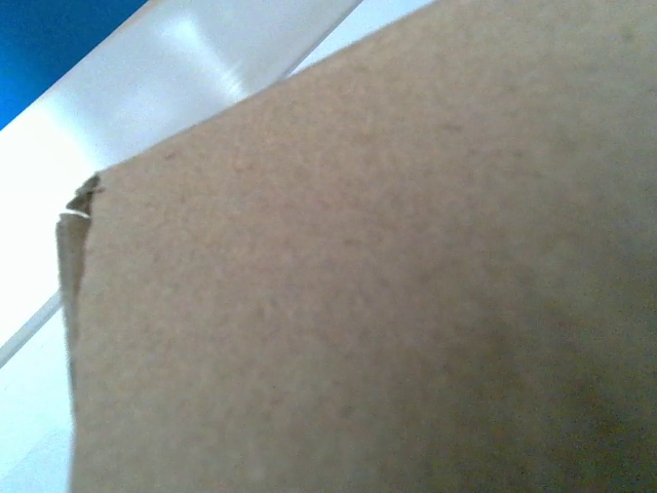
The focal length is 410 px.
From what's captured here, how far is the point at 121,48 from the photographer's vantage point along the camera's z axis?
360mm

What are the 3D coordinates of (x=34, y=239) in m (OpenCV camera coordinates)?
(-0.278, -0.006, 0.376)

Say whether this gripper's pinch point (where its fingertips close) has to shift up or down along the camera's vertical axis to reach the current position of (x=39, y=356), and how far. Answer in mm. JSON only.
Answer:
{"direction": "down", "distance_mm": 65}

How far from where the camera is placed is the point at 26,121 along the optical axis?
33.7cm

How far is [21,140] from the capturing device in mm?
340

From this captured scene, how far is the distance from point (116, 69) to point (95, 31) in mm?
32

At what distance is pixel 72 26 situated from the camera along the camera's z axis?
0.33 metres

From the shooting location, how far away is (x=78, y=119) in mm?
361

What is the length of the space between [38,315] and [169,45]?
0.30 m

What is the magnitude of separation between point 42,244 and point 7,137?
4.04 inches

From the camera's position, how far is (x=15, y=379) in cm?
35.7

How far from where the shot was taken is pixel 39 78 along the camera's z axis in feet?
1.09

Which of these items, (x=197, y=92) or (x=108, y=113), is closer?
(x=108, y=113)

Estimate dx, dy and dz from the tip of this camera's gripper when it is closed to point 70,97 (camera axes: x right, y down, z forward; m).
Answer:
(-0.228, -0.165, 0.256)

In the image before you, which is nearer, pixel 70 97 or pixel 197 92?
pixel 70 97

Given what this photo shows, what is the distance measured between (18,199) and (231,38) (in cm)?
25.6

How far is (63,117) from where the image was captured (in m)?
0.35

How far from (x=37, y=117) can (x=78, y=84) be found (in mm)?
44

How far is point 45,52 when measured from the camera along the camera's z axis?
1.072ft

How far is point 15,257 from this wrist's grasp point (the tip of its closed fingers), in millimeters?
406

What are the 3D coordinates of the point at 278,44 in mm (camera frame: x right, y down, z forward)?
(-57, -229, 456)

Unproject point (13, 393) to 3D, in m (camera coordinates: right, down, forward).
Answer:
(-0.275, 0.129, 0.348)

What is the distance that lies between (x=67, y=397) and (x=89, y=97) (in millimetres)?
259
